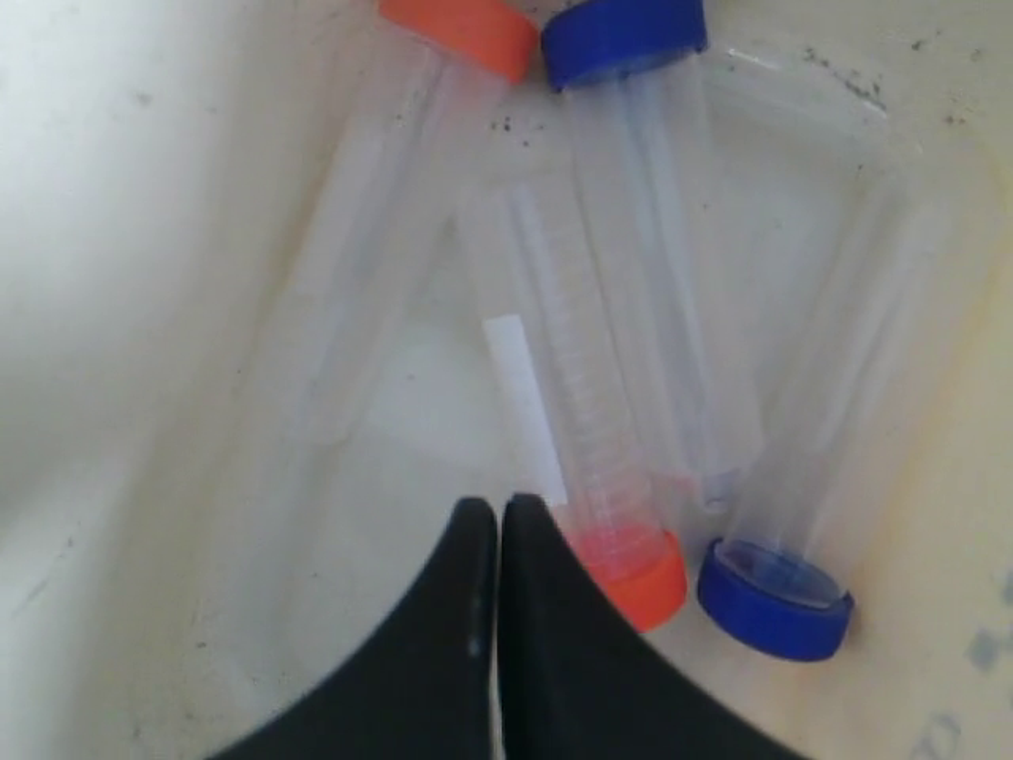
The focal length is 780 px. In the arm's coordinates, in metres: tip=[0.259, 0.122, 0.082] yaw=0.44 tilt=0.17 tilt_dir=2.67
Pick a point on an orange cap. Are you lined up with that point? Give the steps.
Orange cap: pixel (483, 30)
Where the gripper would land: (530, 406)
Error right in the image ≈ -0.011 m
Error up in the image ≈ 0.085 m
Image right, in the arm's axes = (cos(yaw), sin(yaw)) = (cos(0.44), sin(0.44)) = (0.905, 0.426)
Image up, in the arm's axes = (-sin(yaw), cos(yaw)) = (-0.426, 0.905)
Move = error right × image right + error up × image up = -0.011 × (0.905, 0.426) + 0.085 × (-0.426, 0.905) = (-0.046, 0.072) m
New position = tip + move = (0.259, 0.122) + (-0.046, 0.072) = (0.213, 0.194) m
Length of the move = √((-0.046)² + 0.072²) = 0.085 m
Lined up (within 0.02 m)? 0.085 ≥ 0.02, so no
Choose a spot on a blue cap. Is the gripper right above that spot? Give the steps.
Blue cap: pixel (595, 40)
Where the gripper would land: (530, 406)
Error right in the image ≈ 0.012 m
Error up in the image ≈ 0.084 m
Image right, in the arm's axes = (cos(yaw), sin(yaw)) = (cos(0.44), sin(0.44)) = (0.905, 0.426)
Image up, in the arm's axes = (-sin(yaw), cos(yaw)) = (-0.426, 0.905)
Move = error right × image right + error up × image up = 0.012 × (0.905, 0.426) + 0.084 × (-0.426, 0.905) = (-0.025, 0.081) m
New position = tip + move = (0.259, 0.122) + (-0.025, 0.081) = (0.234, 0.203) m
Length of the move = √((-0.025)² + 0.081²) = 0.085 m
Lined up (within 0.02 m)? 0.085 ≥ 0.02, so no
